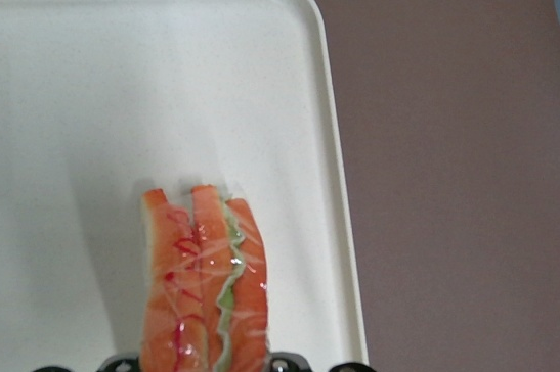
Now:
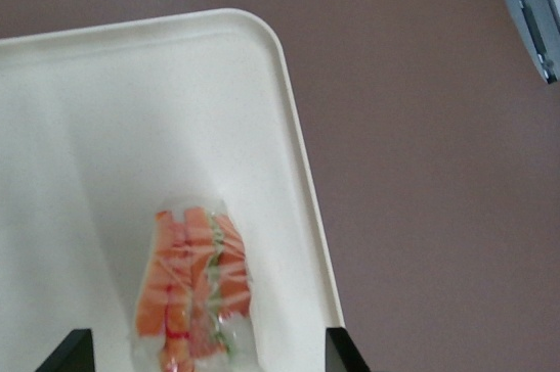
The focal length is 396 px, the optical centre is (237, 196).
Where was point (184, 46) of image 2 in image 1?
[209, 7]
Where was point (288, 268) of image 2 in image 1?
[307, 277]
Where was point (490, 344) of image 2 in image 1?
[507, 371]
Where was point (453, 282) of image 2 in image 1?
[476, 303]
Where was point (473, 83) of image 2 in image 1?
[515, 89]
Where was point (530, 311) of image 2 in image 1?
[548, 337]
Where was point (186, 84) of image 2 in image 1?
[208, 53]
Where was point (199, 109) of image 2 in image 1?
[220, 85]
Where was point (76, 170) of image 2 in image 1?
[67, 143]
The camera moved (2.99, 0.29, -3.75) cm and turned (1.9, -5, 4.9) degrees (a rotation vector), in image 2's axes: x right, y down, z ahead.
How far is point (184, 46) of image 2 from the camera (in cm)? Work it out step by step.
In image 1: (209, 7)
Lens distortion: small
Without the rotation = (209, 7) rotated by (-1.9, 5, -4.9) degrees = (229, 25)
Shift in x = 229 − 184 = 45 px
Pixels from centre = 229 − 237 = -8 px
Depth = (focal length × move right − pixels from centre × move ahead) ÷ shift = (396 × 2.99 − (-8) × (-3.75)) ÷ 45 = (1184.04 − 30) ÷ 45 = 1154.04 ÷ 45 = 25.6 cm
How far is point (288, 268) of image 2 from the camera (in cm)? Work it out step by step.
In image 1: (307, 277)
Lens distortion: small
Without the rotation = (307, 277) rotated by (-1.9, 5, -4.9) degrees = (351, 285)
Shift in x = 351 − 288 = 63 px
Pixels from centre = 351 − 237 = 114 px
Depth = (focal length × move right − pixels from centre × move ahead) ÷ shift = (396 × 2.99 − 114 × (-3.75)) ÷ 63 = (1184.04 − (-427.5)) ÷ 63 = 1611.54 ÷ 63 = 25.6 cm
